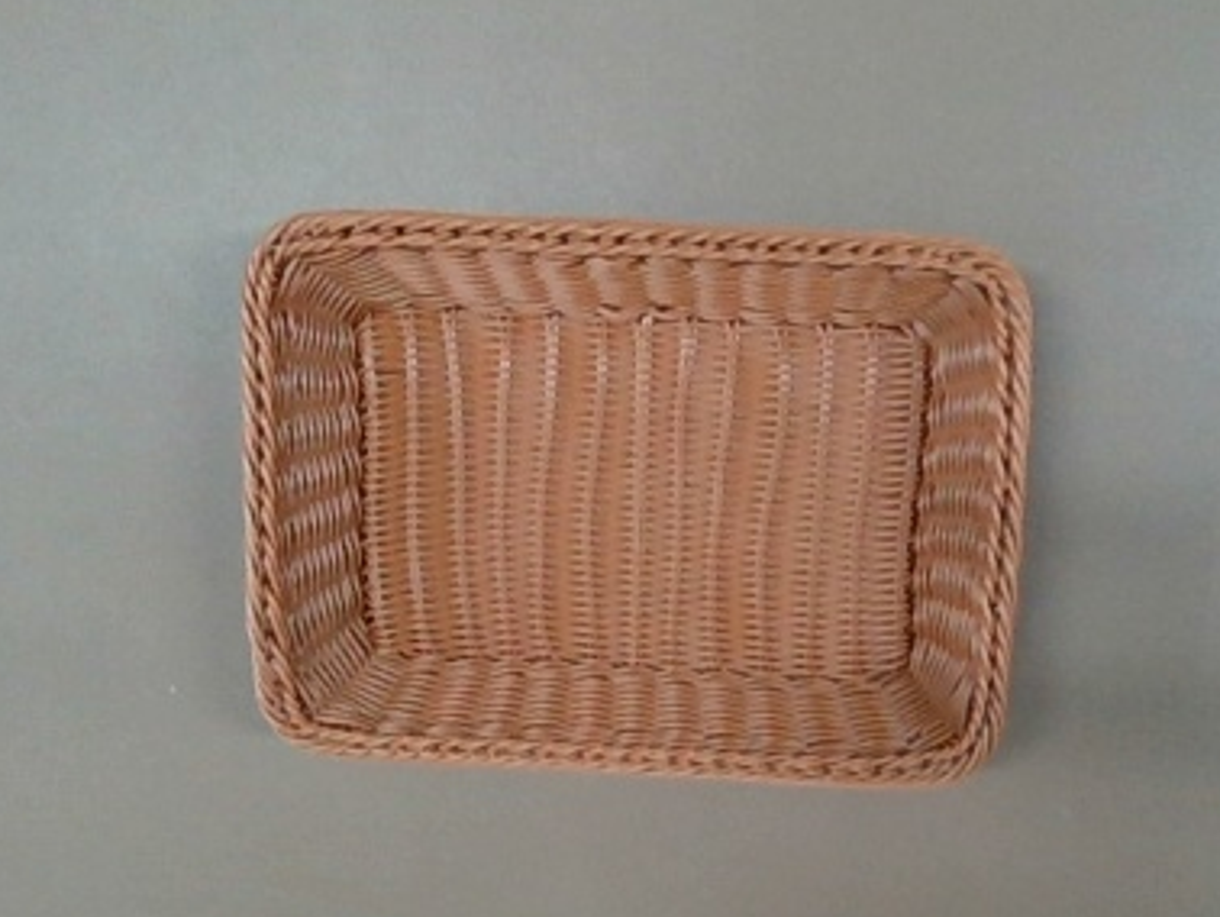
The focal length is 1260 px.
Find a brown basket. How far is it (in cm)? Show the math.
Position in the image: (614, 492)
Edges: (250, 480), (1017, 516)
Size in the image = √((1017 − 250)² + (516 − 480)²) = 768 px
Physical size ≈ 34.3 cm
Distance = focal length × physical size ÷ size in the image = 1260 × 34.3 ÷ 768 = 56.3 cm
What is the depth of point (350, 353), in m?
0.600
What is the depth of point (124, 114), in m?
0.592
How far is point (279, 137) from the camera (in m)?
0.592
